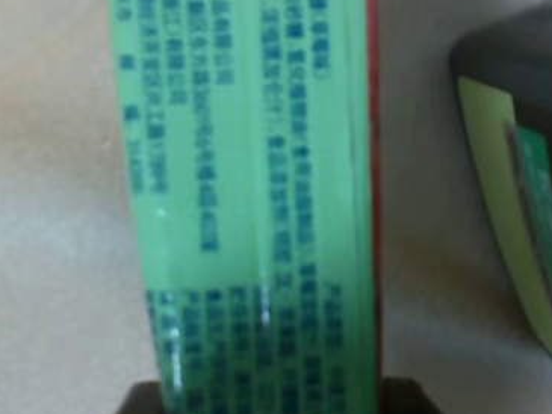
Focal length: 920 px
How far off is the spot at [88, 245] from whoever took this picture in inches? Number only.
6.8
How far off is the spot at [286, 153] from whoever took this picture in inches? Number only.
3.7
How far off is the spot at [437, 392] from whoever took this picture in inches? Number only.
7.2
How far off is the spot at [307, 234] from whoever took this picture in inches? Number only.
3.8
